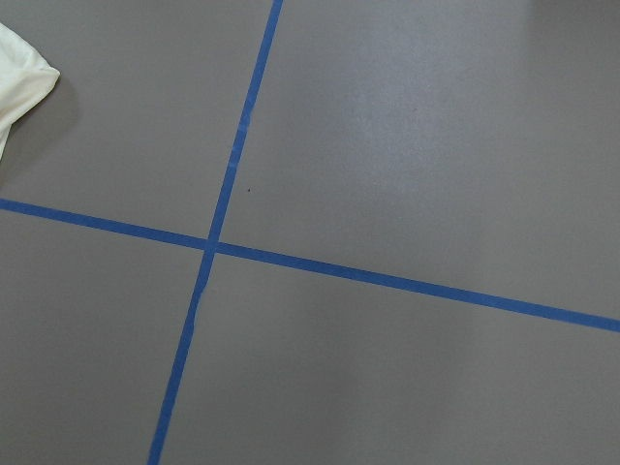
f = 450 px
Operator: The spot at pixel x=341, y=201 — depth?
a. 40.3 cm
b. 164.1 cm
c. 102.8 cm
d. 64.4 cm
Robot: a
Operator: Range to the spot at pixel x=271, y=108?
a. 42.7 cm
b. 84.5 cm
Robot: a
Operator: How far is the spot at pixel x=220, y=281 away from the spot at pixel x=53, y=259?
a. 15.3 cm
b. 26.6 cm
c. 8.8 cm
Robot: a
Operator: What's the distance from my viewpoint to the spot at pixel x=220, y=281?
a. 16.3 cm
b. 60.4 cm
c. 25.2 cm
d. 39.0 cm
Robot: d
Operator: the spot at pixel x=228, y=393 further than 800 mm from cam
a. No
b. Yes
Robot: a
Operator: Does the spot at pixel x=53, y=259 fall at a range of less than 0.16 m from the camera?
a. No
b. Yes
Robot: a
